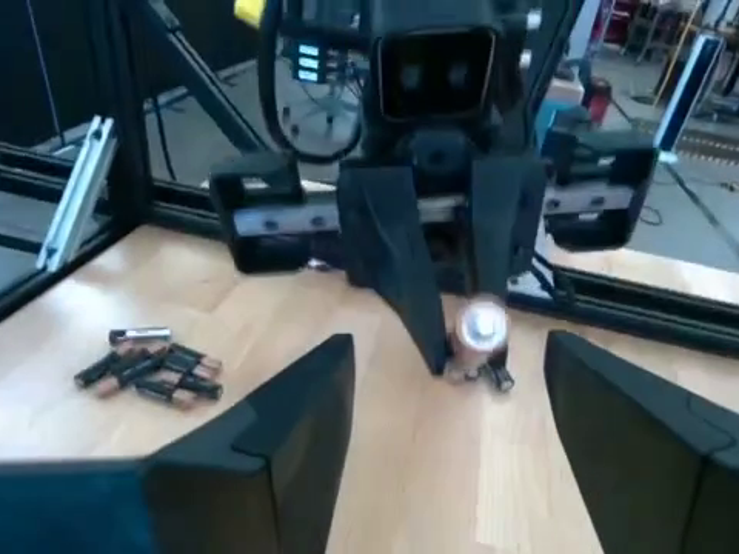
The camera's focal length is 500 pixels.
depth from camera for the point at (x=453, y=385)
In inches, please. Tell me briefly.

Maybe 15.3 in.

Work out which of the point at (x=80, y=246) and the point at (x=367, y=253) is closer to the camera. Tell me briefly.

The point at (x=367, y=253), I think.

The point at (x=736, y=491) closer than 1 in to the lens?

no

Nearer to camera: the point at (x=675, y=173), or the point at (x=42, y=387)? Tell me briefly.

Should be the point at (x=42, y=387).

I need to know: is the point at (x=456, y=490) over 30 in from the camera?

no

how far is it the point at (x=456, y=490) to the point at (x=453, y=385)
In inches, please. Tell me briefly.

Best guess: 3.6 in.

